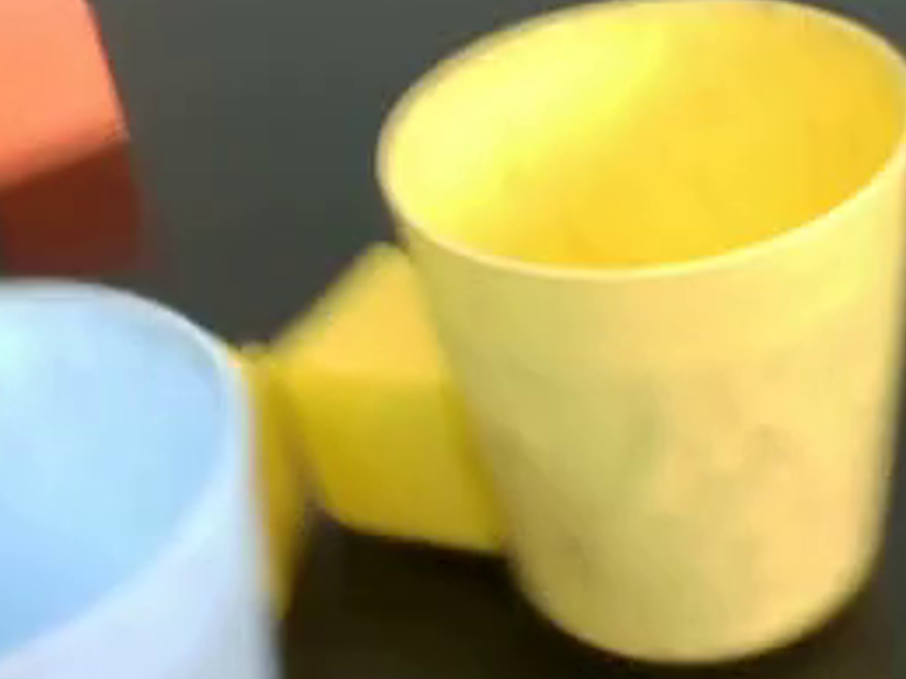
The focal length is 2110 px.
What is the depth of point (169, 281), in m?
0.412
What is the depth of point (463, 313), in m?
0.277
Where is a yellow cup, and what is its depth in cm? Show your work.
Pixel: (655, 190)
Edges: (607, 6), (818, 622)
Size in pixels = √((818 − 607)² + (622 − 6)²) = 651 px
Real size ≈ 9.9 cm
Distance from the camera = focal length × real size ÷ size in pixels = 2110 × 9.9 ÷ 651 = 32.1 cm
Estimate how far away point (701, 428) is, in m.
0.279
